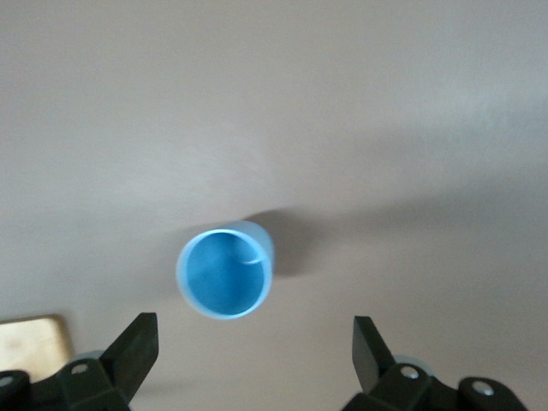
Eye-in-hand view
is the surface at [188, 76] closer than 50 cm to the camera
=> Yes
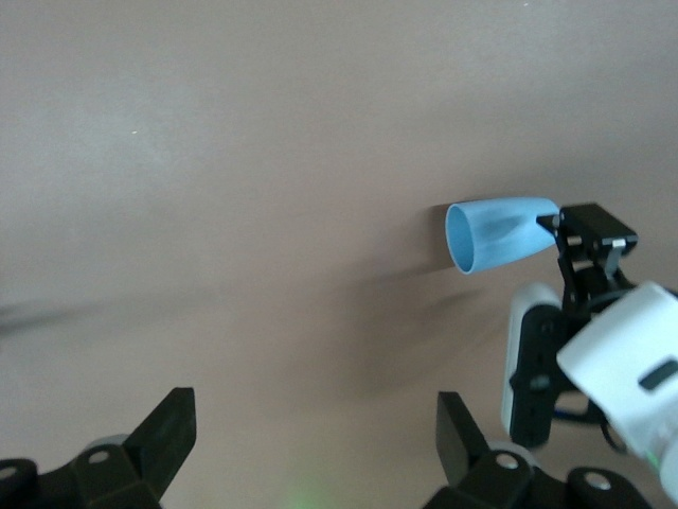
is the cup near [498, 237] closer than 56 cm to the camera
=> Yes
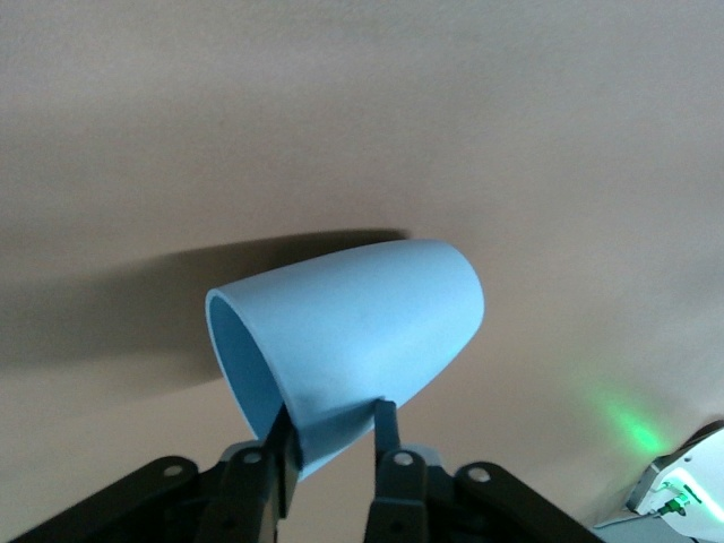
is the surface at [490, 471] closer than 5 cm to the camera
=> No
